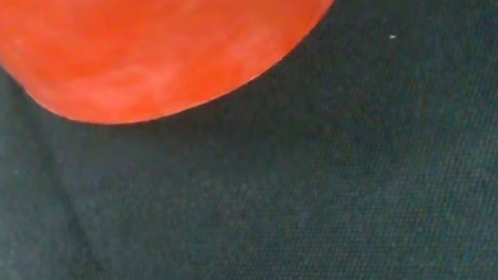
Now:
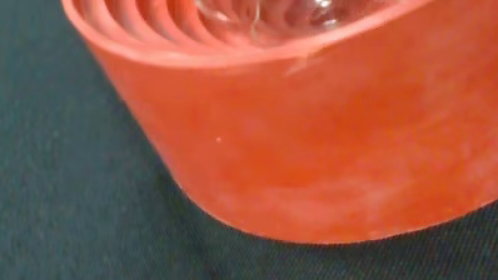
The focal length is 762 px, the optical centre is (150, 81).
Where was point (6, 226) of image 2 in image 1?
out of view
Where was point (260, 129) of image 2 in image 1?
[46, 29]
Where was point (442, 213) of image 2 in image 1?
[216, 89]
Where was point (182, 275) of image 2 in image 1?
[19, 160]
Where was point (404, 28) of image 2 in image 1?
out of view
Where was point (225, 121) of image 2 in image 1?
[18, 25]
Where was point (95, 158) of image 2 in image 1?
out of view
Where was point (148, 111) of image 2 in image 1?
out of view
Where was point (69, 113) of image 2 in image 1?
out of view
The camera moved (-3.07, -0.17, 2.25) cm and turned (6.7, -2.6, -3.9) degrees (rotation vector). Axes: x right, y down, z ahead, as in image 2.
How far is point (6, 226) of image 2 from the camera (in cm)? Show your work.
Same point in image 1: out of view, so can't triangulate
Depth ≈ 18.2 cm
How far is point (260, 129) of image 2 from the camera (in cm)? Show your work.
Same point in image 1: (46, 29)
Lens distortion: small
Without the rotation = (46, 29) rotated by (-6.7, 2.6, 3.9) degrees = (82, 112)
Shift in x = 82 − 260 = -178 px
Pixels from centre = 82 − 150 = -68 px
Depth = (focal length × move right − pixels from centre × move ahead) / shift = (762 × (-3.07) − (-68) × 2.25) / (-178) = (-2339.34 − (-153)) / (-178) = -2186.34 / (-178) = 12.3 cm
